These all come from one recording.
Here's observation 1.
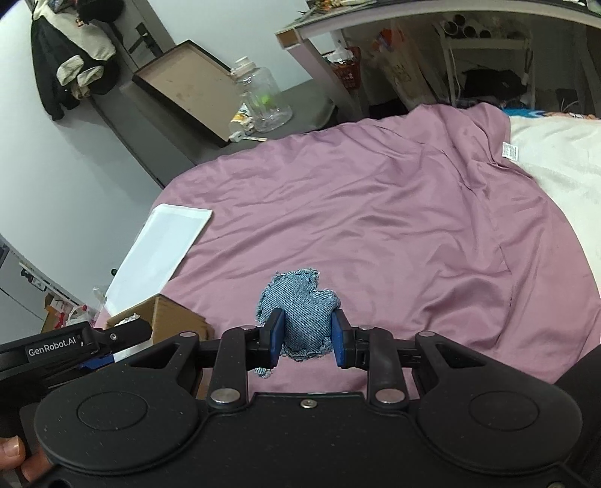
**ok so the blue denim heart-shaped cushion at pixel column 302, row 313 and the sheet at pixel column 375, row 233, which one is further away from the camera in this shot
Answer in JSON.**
{"value": "sheet"}

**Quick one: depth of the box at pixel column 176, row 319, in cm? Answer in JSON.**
{"value_cm": 28.9}

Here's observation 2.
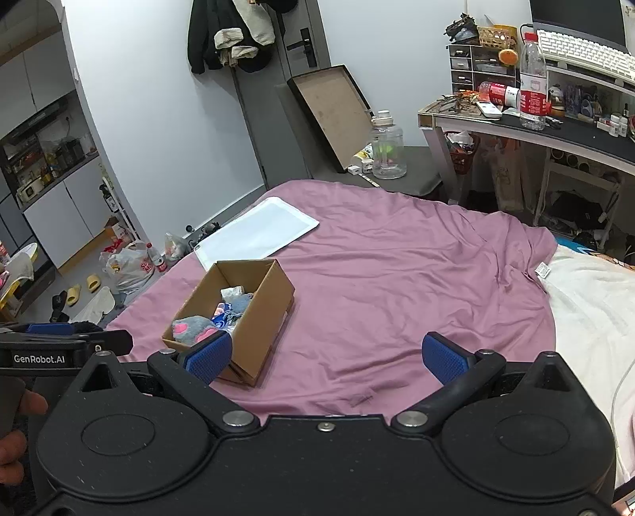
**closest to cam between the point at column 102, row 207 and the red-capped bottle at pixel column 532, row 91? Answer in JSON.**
{"value": "red-capped bottle at pixel column 532, row 91"}

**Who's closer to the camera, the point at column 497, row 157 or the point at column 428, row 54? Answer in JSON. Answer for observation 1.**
{"value": "point at column 497, row 157"}

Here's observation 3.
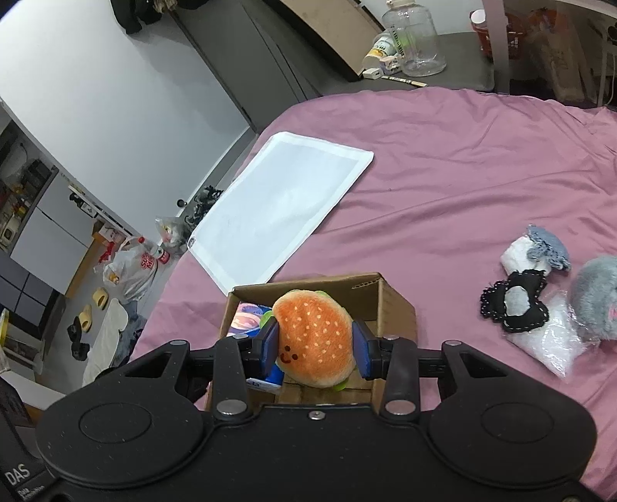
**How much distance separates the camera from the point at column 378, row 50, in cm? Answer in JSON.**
{"value_cm": 63.7}

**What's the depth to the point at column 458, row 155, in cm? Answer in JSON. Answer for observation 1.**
{"value_cm": 36.0}

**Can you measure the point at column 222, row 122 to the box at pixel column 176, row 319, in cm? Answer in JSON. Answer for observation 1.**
{"value_cm": 75.1}

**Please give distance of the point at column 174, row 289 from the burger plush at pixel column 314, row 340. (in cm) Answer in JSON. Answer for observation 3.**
{"value_cm": 43.2}

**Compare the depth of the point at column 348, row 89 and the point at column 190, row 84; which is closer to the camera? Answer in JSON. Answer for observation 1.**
{"value": "point at column 348, row 89"}

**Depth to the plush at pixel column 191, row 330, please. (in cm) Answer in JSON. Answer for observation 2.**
{"value_cm": 44.1}

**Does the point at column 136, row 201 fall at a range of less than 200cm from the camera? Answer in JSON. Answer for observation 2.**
{"value": true}

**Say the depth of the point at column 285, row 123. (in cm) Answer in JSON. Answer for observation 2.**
{"value_cm": 159.7}

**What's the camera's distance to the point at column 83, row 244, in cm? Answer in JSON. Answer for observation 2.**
{"value_cm": 203.6}

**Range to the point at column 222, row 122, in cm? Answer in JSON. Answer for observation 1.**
{"value_cm": 83.6}

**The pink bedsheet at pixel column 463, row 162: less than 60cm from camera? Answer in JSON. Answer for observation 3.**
{"value": true}

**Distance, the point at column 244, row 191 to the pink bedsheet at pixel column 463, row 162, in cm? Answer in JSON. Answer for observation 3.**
{"value_cm": 37.9}

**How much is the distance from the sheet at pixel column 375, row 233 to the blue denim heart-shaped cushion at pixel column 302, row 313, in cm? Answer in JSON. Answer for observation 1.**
{"value_cm": 23.7}

